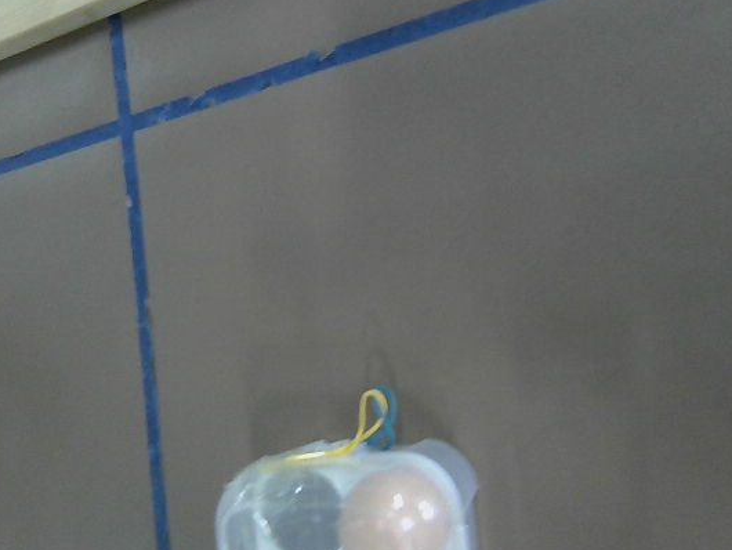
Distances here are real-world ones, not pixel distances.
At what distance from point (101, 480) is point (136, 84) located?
0.235m

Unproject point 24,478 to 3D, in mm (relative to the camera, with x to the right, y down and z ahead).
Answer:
(-220, 131, 406)

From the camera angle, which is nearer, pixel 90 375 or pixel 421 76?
pixel 421 76

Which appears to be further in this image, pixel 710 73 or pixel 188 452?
pixel 188 452

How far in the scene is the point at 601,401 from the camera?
0.268m

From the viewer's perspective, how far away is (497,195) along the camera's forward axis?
285 millimetres

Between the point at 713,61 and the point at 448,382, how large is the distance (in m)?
0.170

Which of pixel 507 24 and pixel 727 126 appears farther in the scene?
pixel 507 24

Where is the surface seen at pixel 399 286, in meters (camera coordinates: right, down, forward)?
(0.016, 0.006, 0.303)

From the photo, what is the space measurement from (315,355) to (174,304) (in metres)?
0.093

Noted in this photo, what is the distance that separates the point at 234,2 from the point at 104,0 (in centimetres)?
8.2

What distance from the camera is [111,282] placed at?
1.235 ft

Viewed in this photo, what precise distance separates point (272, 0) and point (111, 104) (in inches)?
4.73

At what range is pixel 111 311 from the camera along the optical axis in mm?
376

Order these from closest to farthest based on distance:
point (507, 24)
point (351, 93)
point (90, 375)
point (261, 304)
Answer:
point (507, 24), point (351, 93), point (261, 304), point (90, 375)

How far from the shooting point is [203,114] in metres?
0.349

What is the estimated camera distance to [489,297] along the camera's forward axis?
0.941ft

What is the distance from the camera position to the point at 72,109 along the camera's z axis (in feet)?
1.275

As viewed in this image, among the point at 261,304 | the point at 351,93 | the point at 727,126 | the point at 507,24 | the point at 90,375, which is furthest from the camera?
the point at 90,375

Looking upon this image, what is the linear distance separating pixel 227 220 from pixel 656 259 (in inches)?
8.28

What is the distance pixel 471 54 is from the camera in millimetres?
290

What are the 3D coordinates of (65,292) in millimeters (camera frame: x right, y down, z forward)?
(-186, 11, 392)

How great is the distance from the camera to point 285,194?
0.329m
